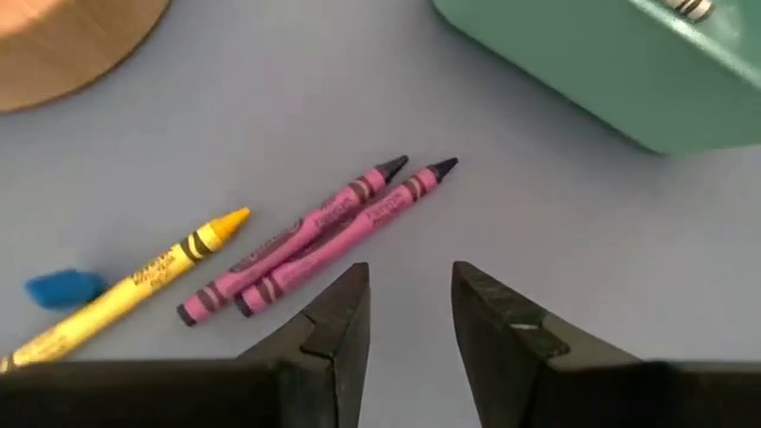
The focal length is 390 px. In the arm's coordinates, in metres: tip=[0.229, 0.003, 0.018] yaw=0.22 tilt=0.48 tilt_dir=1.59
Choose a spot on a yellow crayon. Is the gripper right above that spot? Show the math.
Yellow crayon: at (143, 287)
Spot straight below the gripper: (399, 272)
Gap right in the picture ≈ -0.083 m
Gap up in the picture ≈ -0.005 m
Picture right, in the arm's axes = (cos(yaw), sin(yaw)) = (cos(0.22), sin(0.22)) = (0.976, 0.218)
Picture up, in the arm's axes = (-sin(yaw), cos(yaw)) = (-0.218, 0.976)
Move = gap right · picture right + gap up · picture up = -0.083 · (0.976, 0.218) + (-0.005) · (-0.218, 0.976) = (-0.080, -0.023) m
Target = tip + move = (0.229, 0.003) + (-0.080, -0.023) = (0.149, -0.020) m
Distance to move = √((-0.080)² + (-0.023)²) = 0.083 m
Lined up (within 0.02 m)? 0.083 ≥ 0.02, so no
